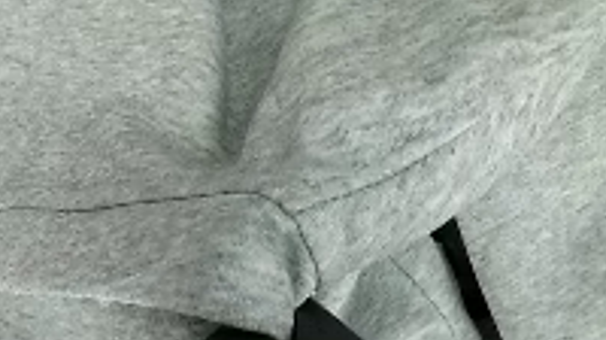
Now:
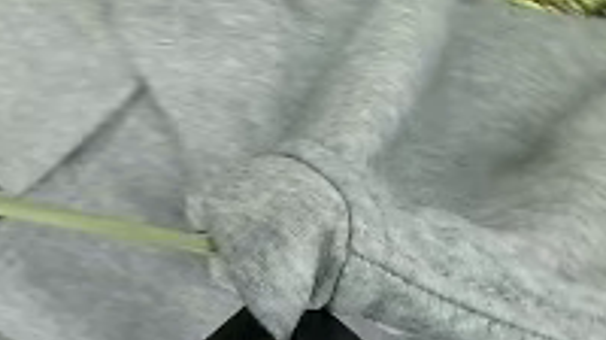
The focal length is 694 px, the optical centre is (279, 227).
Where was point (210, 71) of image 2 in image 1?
out of view
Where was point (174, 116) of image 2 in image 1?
out of view
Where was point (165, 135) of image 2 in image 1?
out of view
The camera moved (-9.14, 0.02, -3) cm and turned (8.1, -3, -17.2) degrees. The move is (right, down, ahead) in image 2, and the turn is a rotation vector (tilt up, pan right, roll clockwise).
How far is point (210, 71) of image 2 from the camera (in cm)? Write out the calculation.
Same point in image 1: out of view, so can't triangulate
Depth ≈ 40.9 cm
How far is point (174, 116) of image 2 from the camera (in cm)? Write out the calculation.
Same point in image 1: out of view, so can't triangulate
Depth ≈ 41.3 cm
